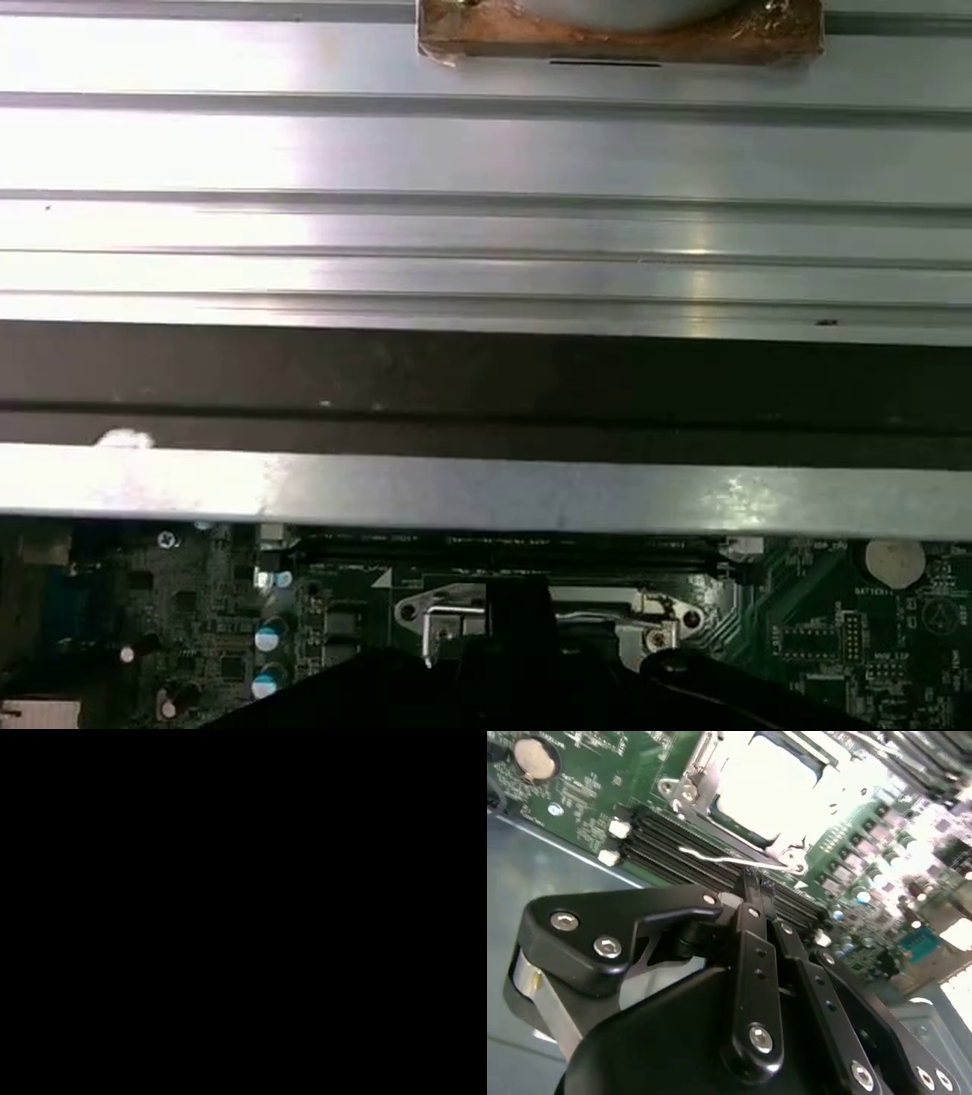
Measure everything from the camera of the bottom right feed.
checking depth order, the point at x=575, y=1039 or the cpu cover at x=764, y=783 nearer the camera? The point at x=575, y=1039
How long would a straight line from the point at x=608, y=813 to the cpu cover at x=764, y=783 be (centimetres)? Roughly 9.4 centimetres
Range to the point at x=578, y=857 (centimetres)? Roughly 18.7 centimetres
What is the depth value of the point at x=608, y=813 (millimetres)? Roughly 178 millimetres
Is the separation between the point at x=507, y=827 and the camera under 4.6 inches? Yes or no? No
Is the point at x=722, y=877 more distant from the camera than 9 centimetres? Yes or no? Yes
